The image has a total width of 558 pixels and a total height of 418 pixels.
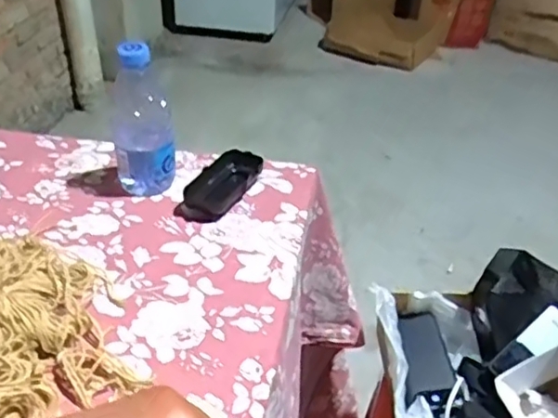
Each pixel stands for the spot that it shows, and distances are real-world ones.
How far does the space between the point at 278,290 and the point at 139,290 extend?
0.128 metres

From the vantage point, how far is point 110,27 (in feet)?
8.797

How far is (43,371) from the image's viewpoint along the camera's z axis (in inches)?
18.51

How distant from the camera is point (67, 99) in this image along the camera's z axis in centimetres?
250.8

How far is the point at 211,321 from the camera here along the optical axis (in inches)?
20.97

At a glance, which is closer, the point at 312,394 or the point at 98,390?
the point at 98,390

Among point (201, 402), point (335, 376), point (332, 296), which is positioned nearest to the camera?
point (201, 402)

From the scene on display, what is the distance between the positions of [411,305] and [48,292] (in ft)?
1.710

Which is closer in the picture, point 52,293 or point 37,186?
point 52,293

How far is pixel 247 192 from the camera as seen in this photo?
68.9cm

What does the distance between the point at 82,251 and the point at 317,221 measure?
0.300 meters

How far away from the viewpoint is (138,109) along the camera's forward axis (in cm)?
65.0

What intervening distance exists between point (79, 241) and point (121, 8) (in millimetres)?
2326

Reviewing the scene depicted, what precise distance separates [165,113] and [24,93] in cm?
171.9

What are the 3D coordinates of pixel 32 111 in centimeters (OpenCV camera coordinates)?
(-91.5, -35.9, 227.1)

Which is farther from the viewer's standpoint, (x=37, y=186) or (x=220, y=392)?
(x=37, y=186)

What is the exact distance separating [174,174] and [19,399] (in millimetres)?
350

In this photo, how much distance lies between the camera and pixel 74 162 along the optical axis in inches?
29.04

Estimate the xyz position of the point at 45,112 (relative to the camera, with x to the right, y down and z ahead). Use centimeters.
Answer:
(-91.3, -37.5, 239.2)

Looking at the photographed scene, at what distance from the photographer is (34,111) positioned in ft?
7.550

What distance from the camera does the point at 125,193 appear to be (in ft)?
2.265

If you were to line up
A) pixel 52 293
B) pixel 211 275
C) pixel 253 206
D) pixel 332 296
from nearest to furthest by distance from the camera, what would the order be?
pixel 52 293, pixel 211 275, pixel 253 206, pixel 332 296

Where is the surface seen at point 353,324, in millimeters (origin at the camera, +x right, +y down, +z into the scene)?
(104, 162, 863)
